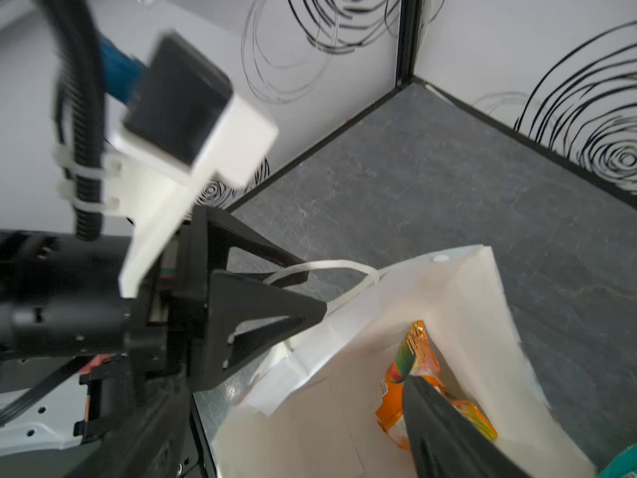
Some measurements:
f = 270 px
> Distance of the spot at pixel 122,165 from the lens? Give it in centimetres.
Approx. 9.3 cm.
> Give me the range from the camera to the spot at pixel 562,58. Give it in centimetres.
Approx. 45.1 cm.
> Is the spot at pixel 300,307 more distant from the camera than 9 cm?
Yes.
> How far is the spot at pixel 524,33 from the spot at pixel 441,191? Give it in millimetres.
Approx. 267 mm.
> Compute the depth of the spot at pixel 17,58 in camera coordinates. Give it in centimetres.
Approx. 28.9 cm.
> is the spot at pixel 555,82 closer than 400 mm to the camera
No.
